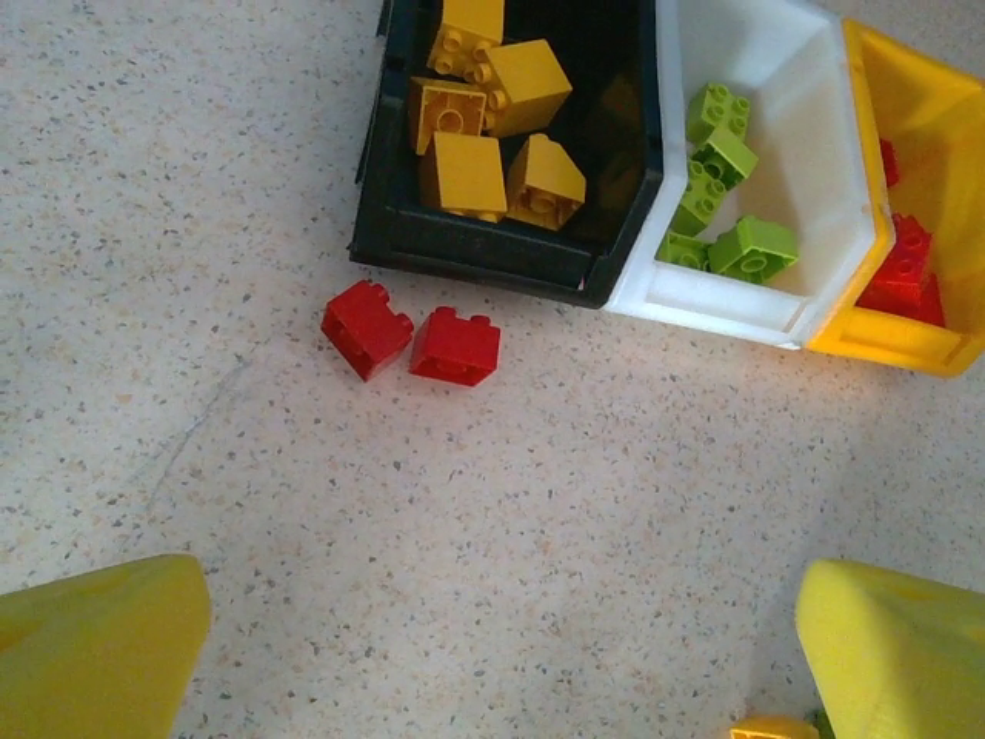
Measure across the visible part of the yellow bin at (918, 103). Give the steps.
Physical span: about 18.1 cm
Edges: (894, 363), (928, 58)
Span in pixels = sqrt((928 - 894)^2 + (363 - 58)^2) = 307 px
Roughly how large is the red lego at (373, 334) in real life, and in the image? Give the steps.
Physical span: about 3.3 cm
Edges: (341, 295), (394, 359)
Span in pixels = sqrt((394 - 341)^2 + (359 - 295)^2) = 83 px
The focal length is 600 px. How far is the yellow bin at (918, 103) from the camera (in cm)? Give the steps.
Depth = focal length * physical span / span in pixels = 600 * 18.1 / 307 = 35.4 cm
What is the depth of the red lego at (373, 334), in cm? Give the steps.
Depth = focal length * physical span / span in pixels = 600 * 3.3 / 83 = 23.9 cm
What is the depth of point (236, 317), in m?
0.253
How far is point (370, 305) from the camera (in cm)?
24.2
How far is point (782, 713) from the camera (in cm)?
29.1
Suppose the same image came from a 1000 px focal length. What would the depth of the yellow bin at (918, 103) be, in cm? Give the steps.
Depth = focal length * physical span / span in pixels = 1000 * 18.1 / 307 = 59.0 cm
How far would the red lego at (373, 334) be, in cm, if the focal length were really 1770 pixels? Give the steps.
Depth = focal length * physical span / span in pixels = 1770 * 3.3 / 83 = 70.4 cm
